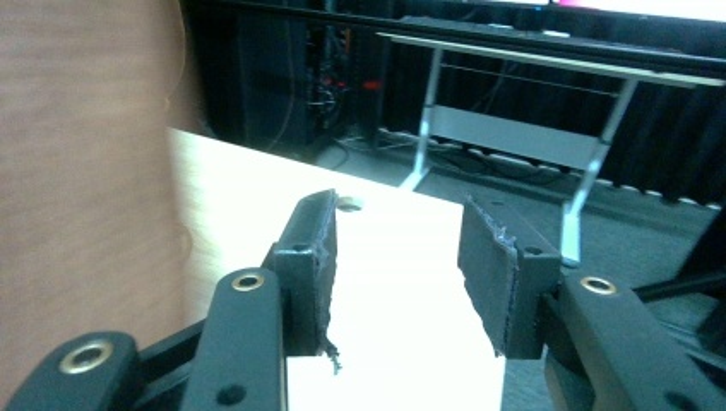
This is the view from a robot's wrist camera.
- What depth would a depth sensor at the camera report for the spot at pixel (x=665, y=218)? (in feet)
- 5.8 ft
- Determine whether the spot at pixel (x=322, y=137) is positioned at a distance of less than 10 ft from the camera.
- yes
- How much distance separates the camera from the spot at pixel (x=713, y=242)? (in feet)
- 3.6 ft
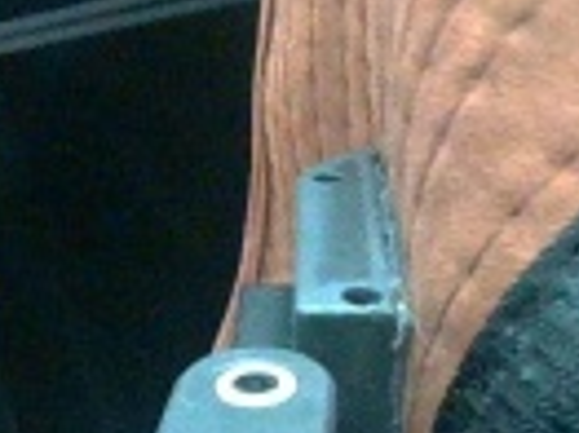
- What depth would a depth sensor at the camera report for the spot at pixel (x=545, y=192)? (in feet)
- 0.3 ft
- Determine whether the spot at pixel (x=187, y=404) is positioned at a distance of less than 0.1 ft from the camera.
- no
- How much distance separates the camera from the spot at pixel (x=117, y=187)? (in feet)
- 4.7 ft
